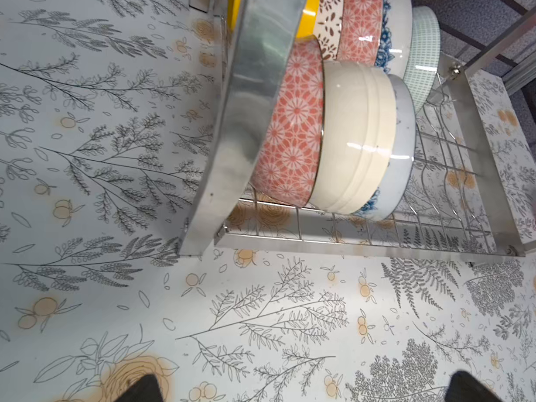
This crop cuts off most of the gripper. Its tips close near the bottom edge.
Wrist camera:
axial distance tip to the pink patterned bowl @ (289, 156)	4.5 inches
